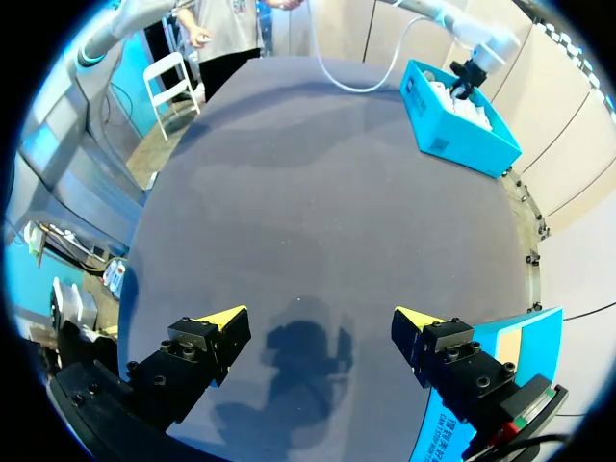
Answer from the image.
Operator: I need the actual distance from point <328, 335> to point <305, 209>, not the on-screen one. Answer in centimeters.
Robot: 21 cm
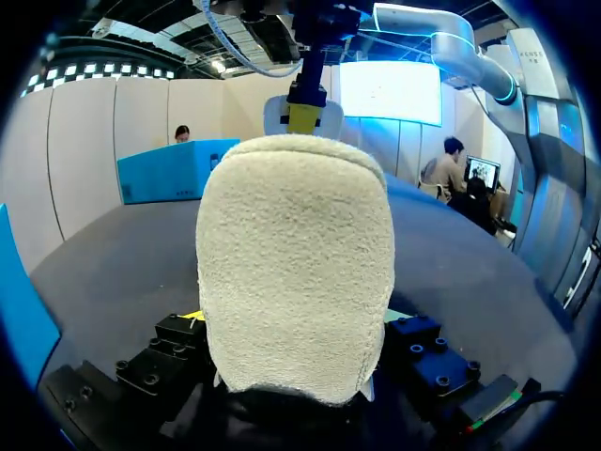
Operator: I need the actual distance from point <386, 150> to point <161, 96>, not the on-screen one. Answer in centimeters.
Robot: 278 cm
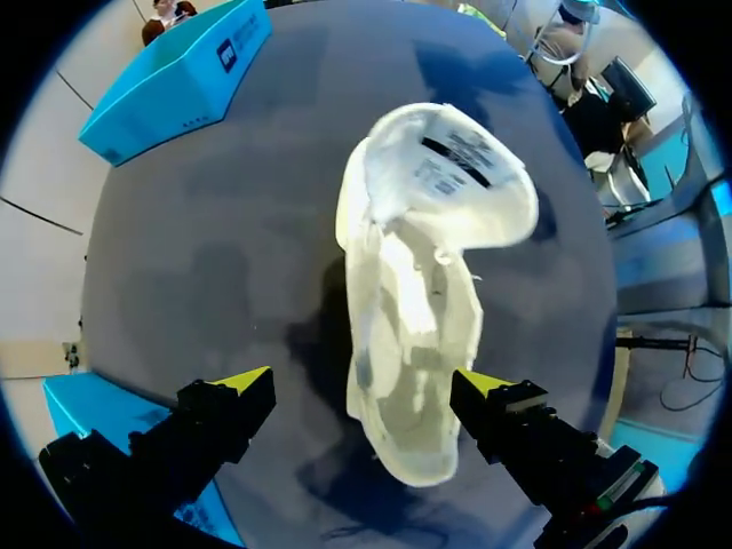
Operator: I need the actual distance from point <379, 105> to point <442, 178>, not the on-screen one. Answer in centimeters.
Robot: 25 cm
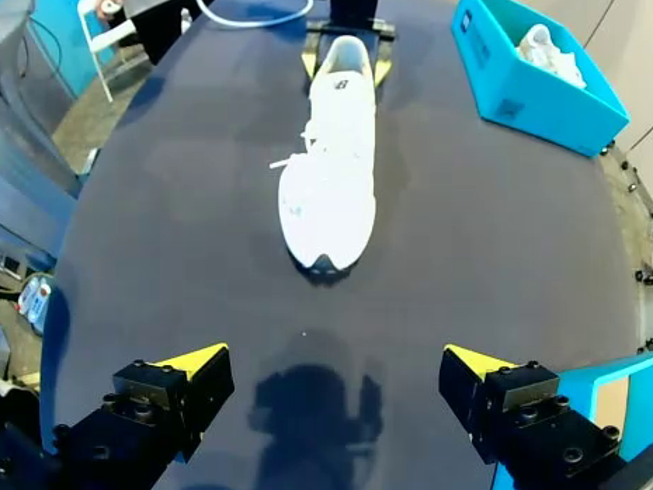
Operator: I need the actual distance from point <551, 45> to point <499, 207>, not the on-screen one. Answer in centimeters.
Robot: 46 cm
